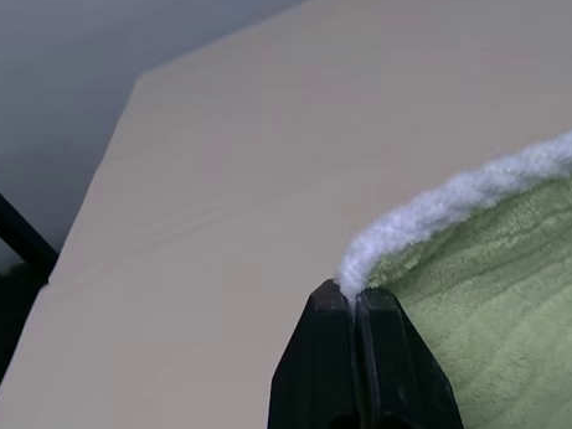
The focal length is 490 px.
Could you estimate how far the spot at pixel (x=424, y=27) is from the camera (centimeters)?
63.9

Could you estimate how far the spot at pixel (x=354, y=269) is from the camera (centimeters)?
11.9

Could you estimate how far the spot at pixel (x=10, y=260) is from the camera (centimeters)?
189.4

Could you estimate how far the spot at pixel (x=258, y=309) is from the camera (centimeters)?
36.4

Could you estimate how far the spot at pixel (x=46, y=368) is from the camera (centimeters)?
41.2

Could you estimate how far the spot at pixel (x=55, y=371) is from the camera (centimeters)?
40.6

